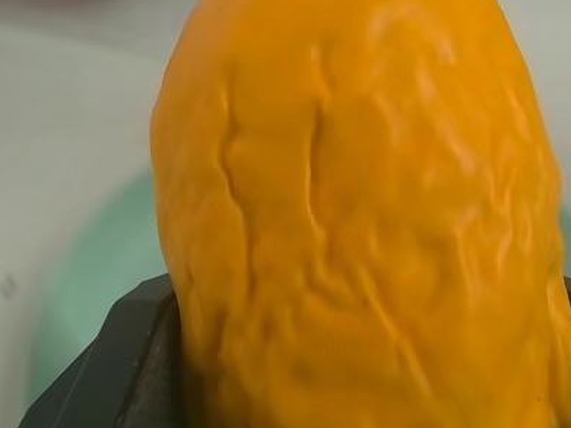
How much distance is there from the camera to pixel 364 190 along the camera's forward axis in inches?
2.46

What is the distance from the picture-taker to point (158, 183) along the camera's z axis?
80 mm

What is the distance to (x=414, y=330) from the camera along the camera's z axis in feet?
0.20

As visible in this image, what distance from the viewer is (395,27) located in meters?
0.07

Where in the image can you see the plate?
[76,313]

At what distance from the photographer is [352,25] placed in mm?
66

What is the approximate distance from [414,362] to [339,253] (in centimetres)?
1.4

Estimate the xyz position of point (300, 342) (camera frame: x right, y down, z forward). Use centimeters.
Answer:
(0.2, 1.4, 6.2)

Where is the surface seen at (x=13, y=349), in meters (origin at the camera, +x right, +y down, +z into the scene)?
(-0.087, 0.044, 0.186)

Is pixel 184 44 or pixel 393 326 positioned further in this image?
pixel 184 44

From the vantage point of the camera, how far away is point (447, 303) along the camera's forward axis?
0.198 ft

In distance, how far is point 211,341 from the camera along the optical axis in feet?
0.23

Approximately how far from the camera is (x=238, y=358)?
0.217 feet

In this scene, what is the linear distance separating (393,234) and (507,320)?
0.62 inches

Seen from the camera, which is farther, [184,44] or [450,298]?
[184,44]

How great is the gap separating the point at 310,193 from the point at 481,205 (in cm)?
1.9

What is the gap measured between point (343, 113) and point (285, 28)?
13 mm

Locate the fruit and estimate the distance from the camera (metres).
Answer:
[368, 266], 0.061 metres
